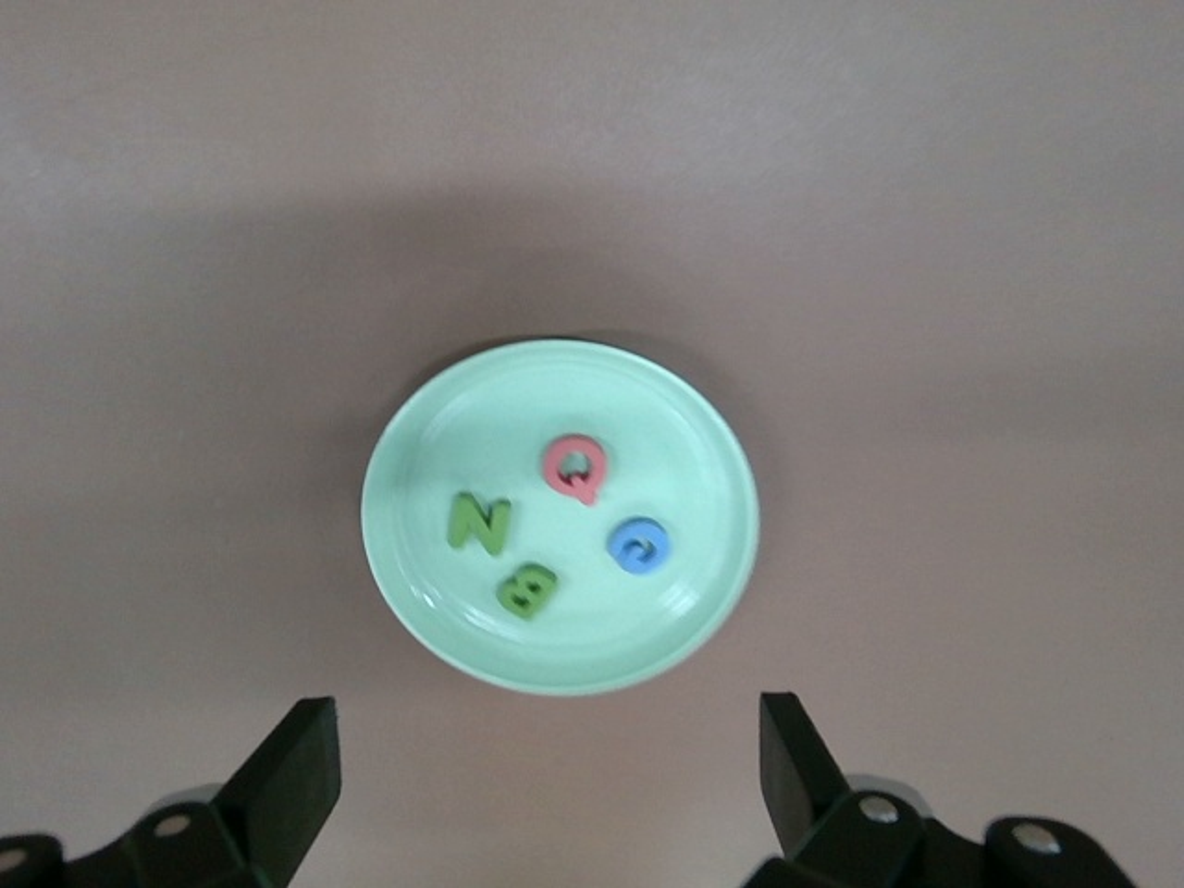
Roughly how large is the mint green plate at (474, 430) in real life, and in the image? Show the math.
Actual size ≈ 19.8 cm
Opposite edges: (361, 518), (757, 518)
Size in pixels = 757 − 361 = 396 px
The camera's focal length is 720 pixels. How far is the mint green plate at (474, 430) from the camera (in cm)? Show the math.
Distance from the camera = focal length × actual size / size in pixels = 720 × 19.8 / 396 = 36.0 cm
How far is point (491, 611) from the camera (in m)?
0.40
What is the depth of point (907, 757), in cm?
44.5
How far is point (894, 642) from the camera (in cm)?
41.5
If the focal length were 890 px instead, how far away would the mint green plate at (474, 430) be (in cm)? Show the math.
Distance from the camera = focal length × actual size / size in pixels = 890 × 19.8 / 396 = 44.5 cm
